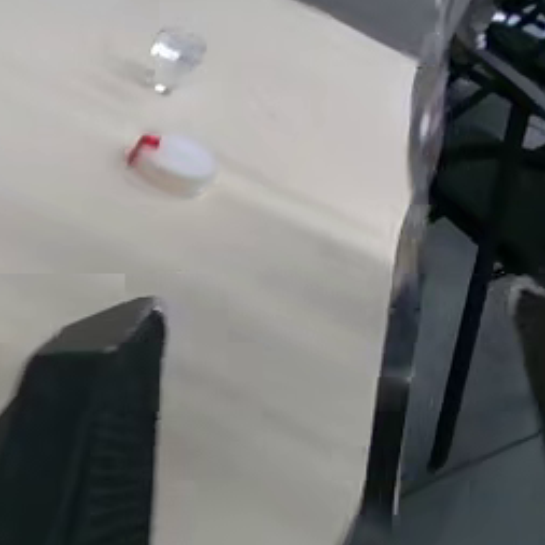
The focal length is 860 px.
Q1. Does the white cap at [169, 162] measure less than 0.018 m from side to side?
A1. No.

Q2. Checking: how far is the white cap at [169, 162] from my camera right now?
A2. About 388 mm.

